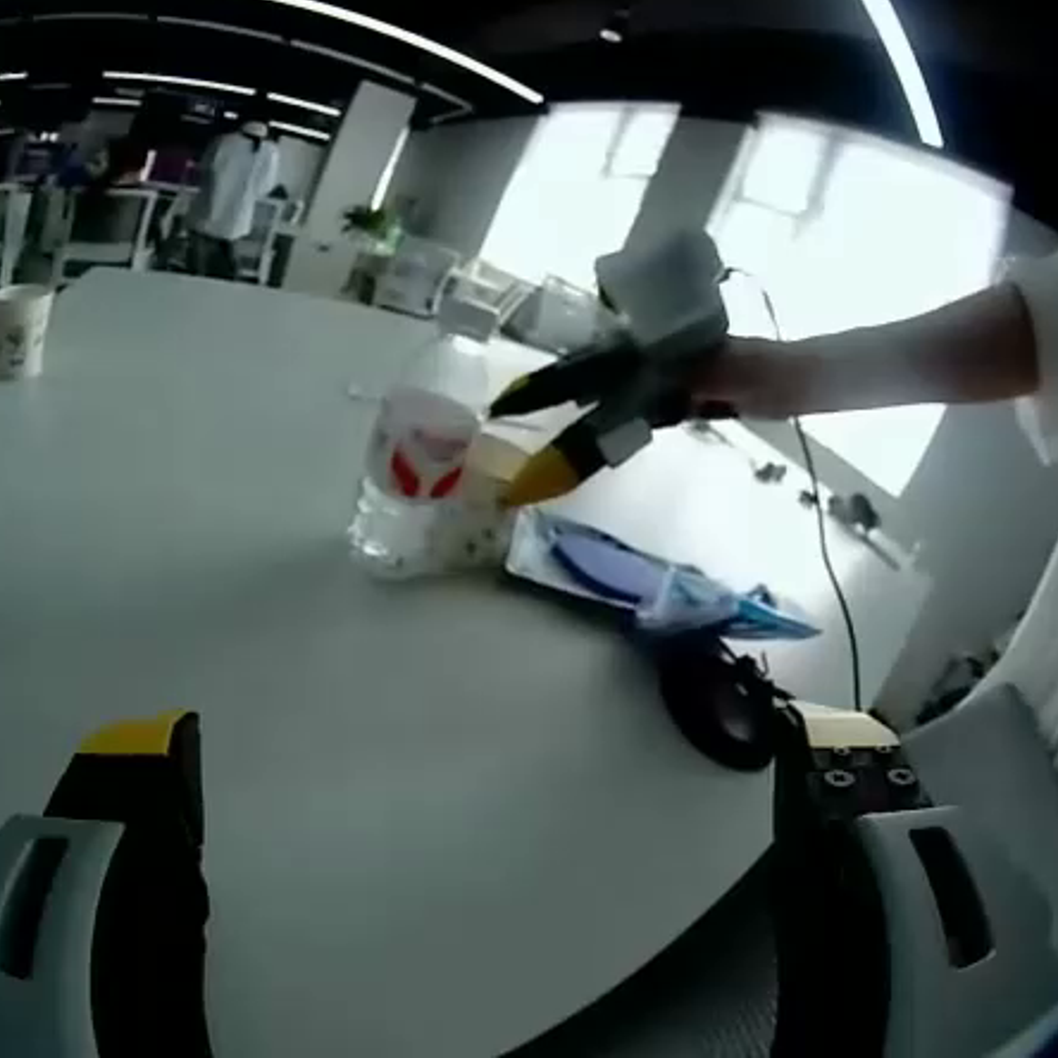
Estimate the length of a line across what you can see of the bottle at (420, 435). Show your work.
Real size ~ 5.3 cm
Opposite edges: (378, 421), (466, 451)
Size in pixels = sqrt((466 - 378)**2 + (451 - 421)**2) = 93 px
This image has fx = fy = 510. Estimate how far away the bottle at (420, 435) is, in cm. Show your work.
Distance = focal length * real size / size in pixels = 510 * 5.3 / 93 = 29.1 cm
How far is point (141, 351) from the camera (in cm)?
48.0
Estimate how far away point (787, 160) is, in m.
2.077
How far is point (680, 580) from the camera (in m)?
0.324
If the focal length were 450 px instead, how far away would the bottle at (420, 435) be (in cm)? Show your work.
Distance = focal length * real size / size in pixels = 450 * 5.3 / 93 = 25.6 cm
